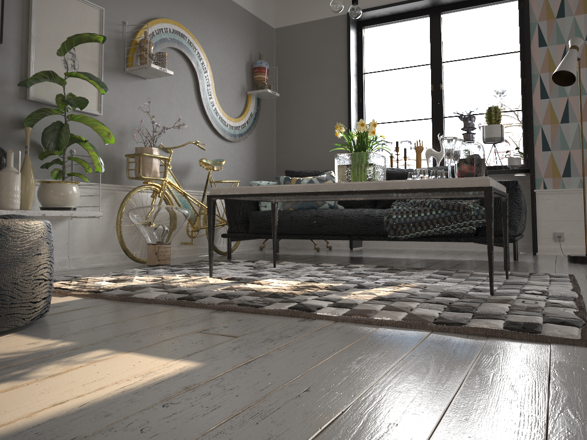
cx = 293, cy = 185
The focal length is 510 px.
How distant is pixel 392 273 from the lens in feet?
9.80

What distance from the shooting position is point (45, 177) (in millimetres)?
3302

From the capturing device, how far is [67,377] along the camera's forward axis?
1.08m

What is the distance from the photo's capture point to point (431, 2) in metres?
5.29

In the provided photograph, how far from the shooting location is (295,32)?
5.96 metres

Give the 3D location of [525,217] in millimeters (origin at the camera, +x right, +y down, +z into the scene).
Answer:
(1657, 229, 3625)

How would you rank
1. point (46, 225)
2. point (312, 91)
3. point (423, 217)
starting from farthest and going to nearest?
point (312, 91)
point (423, 217)
point (46, 225)

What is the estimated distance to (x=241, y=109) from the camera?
17.7 feet

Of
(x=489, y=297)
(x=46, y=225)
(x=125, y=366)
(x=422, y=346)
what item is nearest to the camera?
(x=125, y=366)

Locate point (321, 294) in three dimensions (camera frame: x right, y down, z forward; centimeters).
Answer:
(12, 45, 211)

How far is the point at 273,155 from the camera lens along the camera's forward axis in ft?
19.6

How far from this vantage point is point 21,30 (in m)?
3.19

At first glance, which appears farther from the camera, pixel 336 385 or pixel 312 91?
pixel 312 91

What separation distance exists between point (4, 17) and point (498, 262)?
12.4 feet

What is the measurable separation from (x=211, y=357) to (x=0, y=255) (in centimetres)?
70

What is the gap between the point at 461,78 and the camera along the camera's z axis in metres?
35.2

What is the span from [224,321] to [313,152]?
4209 millimetres

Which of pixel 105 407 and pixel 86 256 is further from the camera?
pixel 86 256

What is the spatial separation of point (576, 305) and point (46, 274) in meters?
1.85

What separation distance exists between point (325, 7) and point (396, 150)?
6.11ft

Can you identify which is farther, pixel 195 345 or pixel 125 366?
pixel 195 345

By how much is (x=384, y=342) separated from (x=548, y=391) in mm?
449

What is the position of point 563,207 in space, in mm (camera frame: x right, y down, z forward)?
(2434, 201, 4568)
